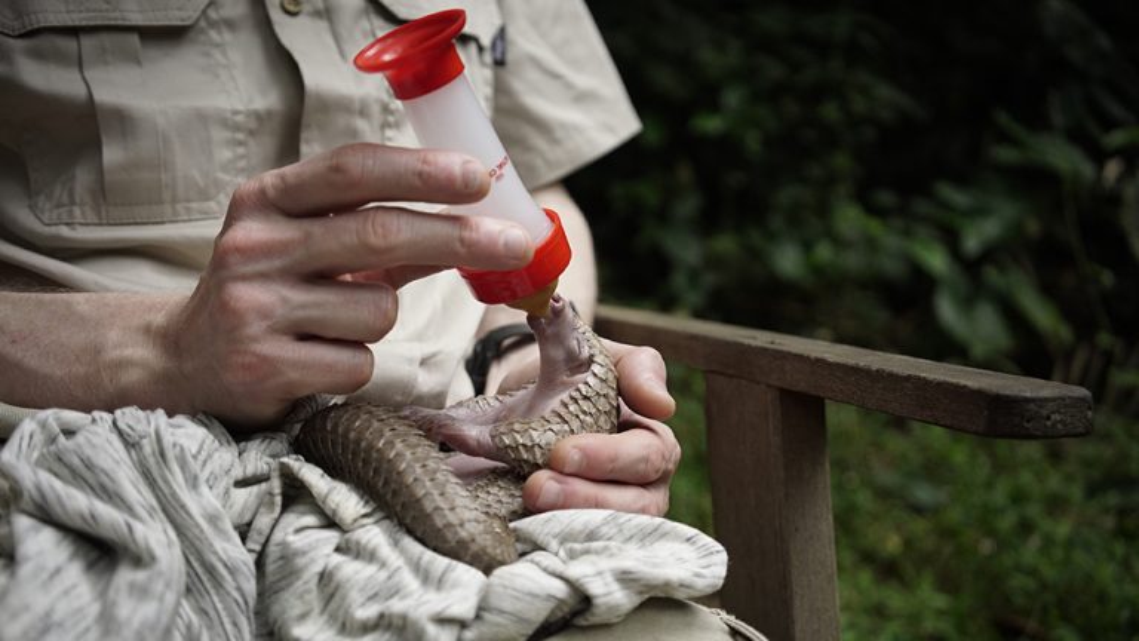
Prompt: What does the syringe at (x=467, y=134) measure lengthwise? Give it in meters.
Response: 0.108

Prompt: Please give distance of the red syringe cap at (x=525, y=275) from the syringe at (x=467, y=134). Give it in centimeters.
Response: 5.3

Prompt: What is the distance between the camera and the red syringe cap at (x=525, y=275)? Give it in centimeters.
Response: 53.0

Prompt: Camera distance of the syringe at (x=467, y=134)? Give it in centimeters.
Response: 51.7

